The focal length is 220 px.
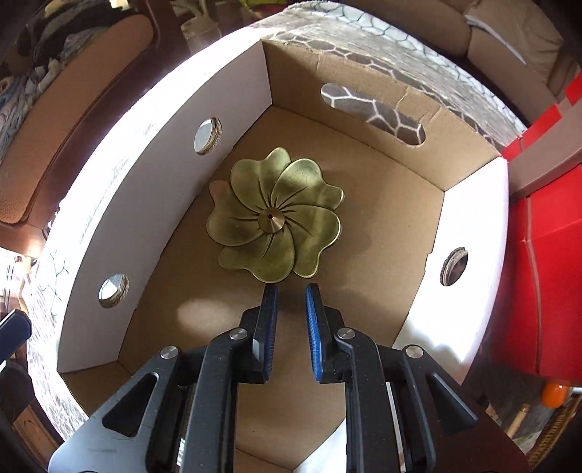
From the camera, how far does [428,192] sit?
14.5cm

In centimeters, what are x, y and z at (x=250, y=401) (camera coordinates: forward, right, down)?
(11.3, -2.5, 10.6)

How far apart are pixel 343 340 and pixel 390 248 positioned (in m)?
0.082

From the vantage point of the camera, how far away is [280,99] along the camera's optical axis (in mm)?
152

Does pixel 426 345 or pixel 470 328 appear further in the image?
pixel 426 345

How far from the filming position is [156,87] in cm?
18.4

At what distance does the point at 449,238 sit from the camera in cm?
11.9

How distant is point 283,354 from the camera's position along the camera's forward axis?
0.397 ft

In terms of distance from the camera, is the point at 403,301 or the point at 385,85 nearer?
the point at 385,85

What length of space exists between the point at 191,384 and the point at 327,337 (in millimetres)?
55

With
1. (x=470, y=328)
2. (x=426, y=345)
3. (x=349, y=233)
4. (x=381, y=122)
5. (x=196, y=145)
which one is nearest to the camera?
(x=470, y=328)

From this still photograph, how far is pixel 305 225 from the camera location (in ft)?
0.443

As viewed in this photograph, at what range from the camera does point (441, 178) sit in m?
0.136

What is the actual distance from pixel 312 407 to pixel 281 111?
0.707 feet

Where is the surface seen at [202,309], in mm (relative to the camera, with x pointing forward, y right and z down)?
(128, -55, 47)

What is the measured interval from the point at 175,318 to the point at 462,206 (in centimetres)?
20.1

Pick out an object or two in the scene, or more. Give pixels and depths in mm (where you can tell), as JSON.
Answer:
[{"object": "red box", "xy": [545, 261]}, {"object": "open cardboard box", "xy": [174, 152], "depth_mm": 104}, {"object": "brass flower-shaped dish", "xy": [274, 218], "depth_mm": 136}]

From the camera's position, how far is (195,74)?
185 mm
